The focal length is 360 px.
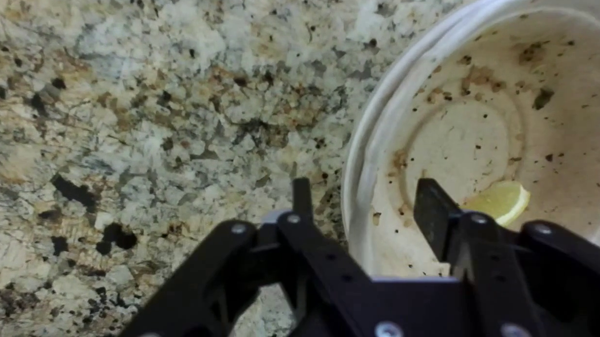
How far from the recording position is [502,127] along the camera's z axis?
0.24 metres

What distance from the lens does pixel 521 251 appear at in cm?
11.5

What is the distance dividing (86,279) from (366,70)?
243 millimetres

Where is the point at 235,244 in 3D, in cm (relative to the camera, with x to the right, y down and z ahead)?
(-2.0, 2.3, 10.9)

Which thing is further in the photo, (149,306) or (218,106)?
(218,106)

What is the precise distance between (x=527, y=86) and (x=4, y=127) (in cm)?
32.4

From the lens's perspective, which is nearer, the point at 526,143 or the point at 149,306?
the point at 149,306

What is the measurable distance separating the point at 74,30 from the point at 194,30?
67mm

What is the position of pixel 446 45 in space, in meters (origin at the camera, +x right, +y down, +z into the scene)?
(0.062, -0.052, 0.152)

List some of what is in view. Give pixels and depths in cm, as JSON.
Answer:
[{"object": "lemon wedge", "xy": [506, 200], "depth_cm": 23.8}]

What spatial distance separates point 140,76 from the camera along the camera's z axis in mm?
217

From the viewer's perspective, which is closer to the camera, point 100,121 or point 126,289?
point 100,121

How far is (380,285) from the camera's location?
0.09 metres

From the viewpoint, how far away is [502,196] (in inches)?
9.48

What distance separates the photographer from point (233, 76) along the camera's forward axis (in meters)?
0.22

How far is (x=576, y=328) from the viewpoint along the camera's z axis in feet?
0.34

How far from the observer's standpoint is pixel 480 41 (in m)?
0.19

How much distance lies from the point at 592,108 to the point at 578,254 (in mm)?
161
